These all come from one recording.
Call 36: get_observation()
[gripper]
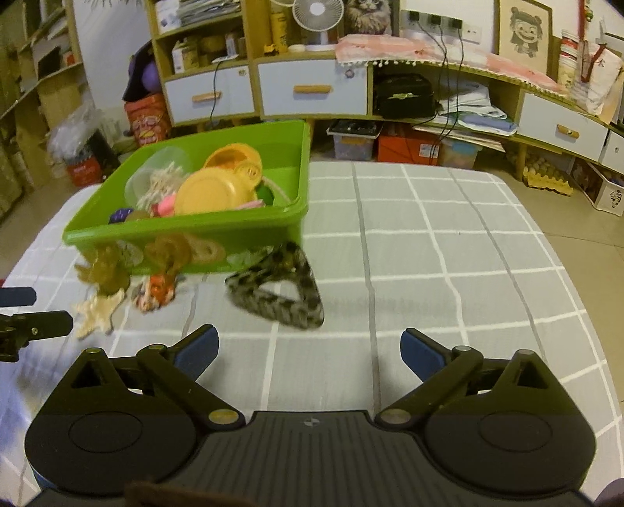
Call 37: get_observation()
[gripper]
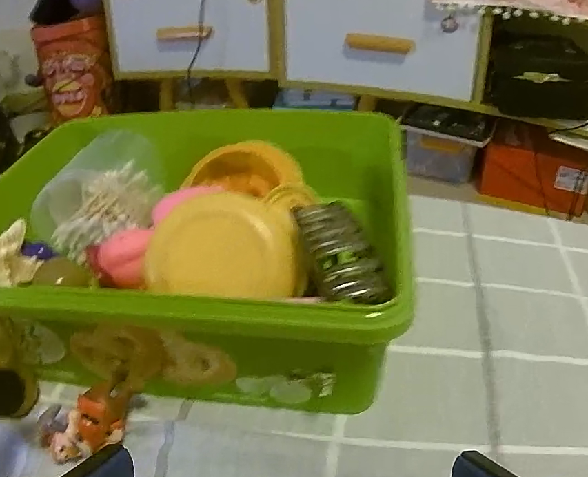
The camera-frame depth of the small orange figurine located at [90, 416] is 7.7 inches.
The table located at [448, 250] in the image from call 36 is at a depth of 9.9 inches.
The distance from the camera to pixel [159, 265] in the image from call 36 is 9.4 inches.
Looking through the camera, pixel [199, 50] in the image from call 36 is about 33.5 inches away.
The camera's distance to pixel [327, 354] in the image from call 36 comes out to 7.4 inches.
